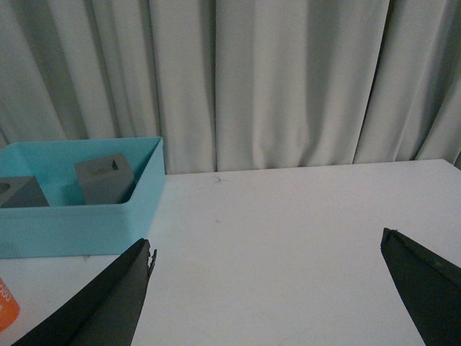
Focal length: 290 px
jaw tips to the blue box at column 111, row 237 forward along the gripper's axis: 9.9 in
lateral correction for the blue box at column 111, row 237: Left
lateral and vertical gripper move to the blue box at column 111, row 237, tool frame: Left 7.5 in, then down 9.0 in
